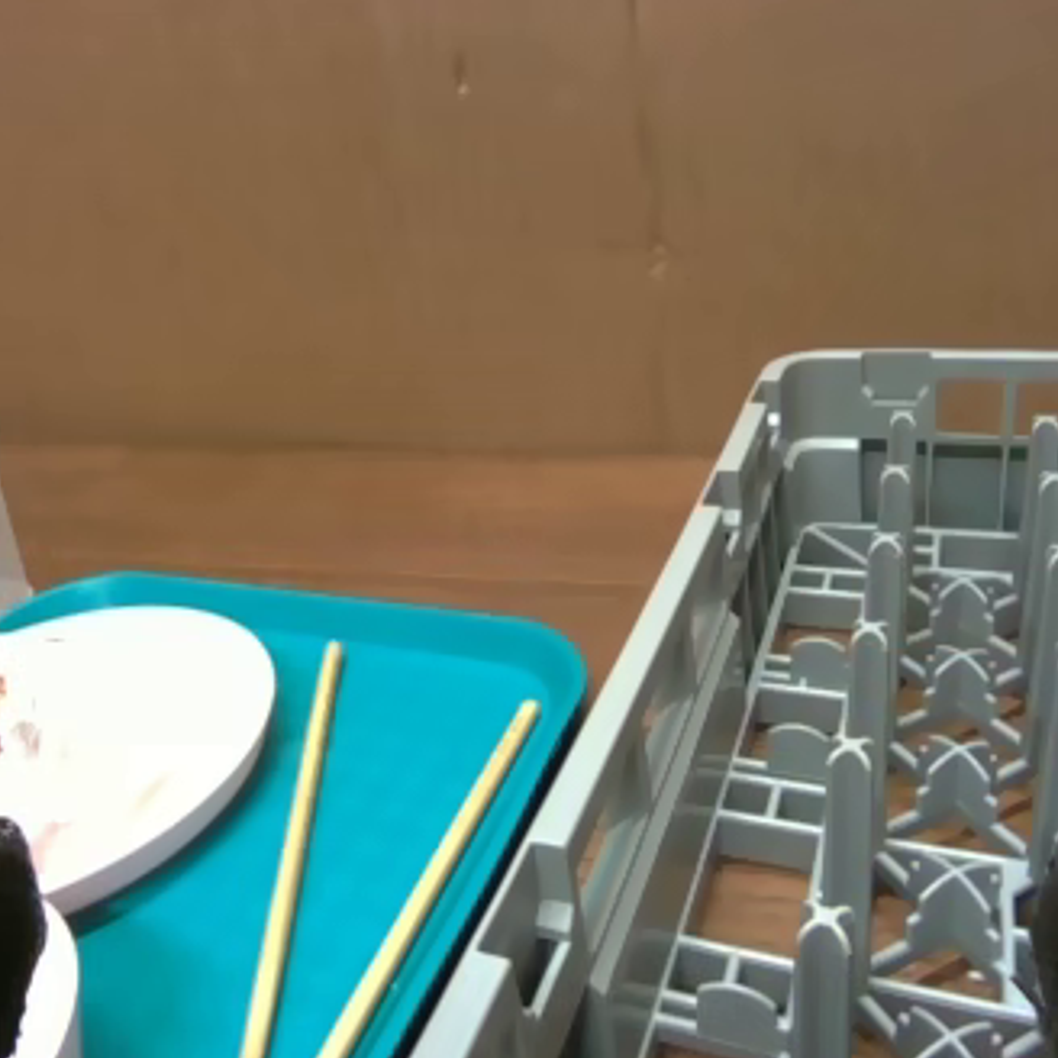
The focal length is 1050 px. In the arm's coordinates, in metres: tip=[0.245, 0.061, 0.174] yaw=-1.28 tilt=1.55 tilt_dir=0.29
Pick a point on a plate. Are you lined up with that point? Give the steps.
Plate: pixel (143, 682)
Going straight down, the gripper lands: below the picture
Gap right in the picture ≈ -0.193 m
Gap up in the picture ≈ 0.302 m
Picture right, in the arm's axes = (cos(yaw), sin(yaw)) = (cos(-1.28), sin(-1.28)) = (0.287, -0.958)
Picture up, in the arm's axes = (-sin(yaw), cos(yaw)) = (0.958, 0.287)
Move = gap right × picture right + gap up × picture up = -0.193 × (0.287, -0.958) + 0.302 × (0.958, 0.287) = (0.234, 0.272) m
Target = tip + move = (0.245, 0.061) + (0.234, 0.272) = (0.479, 0.333) m
Length of the move = √(0.234² + 0.272²) = 0.359 m
Lined up (within 0.02 m)? 0.359 ≥ 0.02, so no
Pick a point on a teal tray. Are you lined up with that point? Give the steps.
Teal tray: pixel (446, 666)
Going straight down, the gripper lands: below the picture
Gap right in the picture ≈ -0.060 m
Gap up in the picture ≈ 0.306 m
Picture right, in the arm's axes = (cos(yaw), sin(yaw)) = (cos(-1.28), sin(-1.28)) = (0.287, -0.958)
Picture up, in the arm's axes = (-sin(yaw), cos(yaw)) = (0.958, 0.287)
Move = gap right × picture right + gap up × picture up = -0.060 × (0.287, -0.958) + 0.306 × (0.958, 0.287) = (0.276, 0.145) m
Target = tip + move = (0.245, 0.061) + (0.276, 0.145) = (0.521, 0.206) m
Length of the move = √(0.276² + 0.145²) = 0.312 m
Lined up (within 0.02 m)? 0.312 ≥ 0.02, so no
